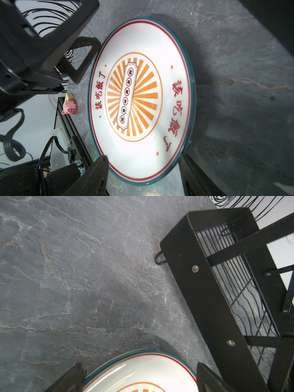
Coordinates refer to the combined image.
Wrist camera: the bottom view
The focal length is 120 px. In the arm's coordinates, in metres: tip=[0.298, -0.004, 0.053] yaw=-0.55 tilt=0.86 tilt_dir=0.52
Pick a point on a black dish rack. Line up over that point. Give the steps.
Black dish rack: at (203, 294)
Spot straight below the gripper: (124, 361)
Error right in the image ≈ 0.088 m
Error up in the image ≈ 0.068 m
Image right, in the arm's axes = (cos(yaw), sin(yaw)) = (cos(-0.55), sin(-0.55)) = (0.853, -0.523)
Image up, in the arm's axes = (-sin(yaw), cos(yaw)) = (0.523, 0.853)
Move = error right * image right + error up * image up = 0.088 * (0.853, -0.523) + 0.068 * (0.523, 0.853) = (0.111, 0.012) m
New position = tip + move = (0.298, -0.004) + (0.111, 0.012) = (0.409, 0.008) m
Length of the move = sqrt(0.111^2 + 0.012^2) = 0.112 m
Lined up already (within 0.02 m)? 0.112 >= 0.02, so no
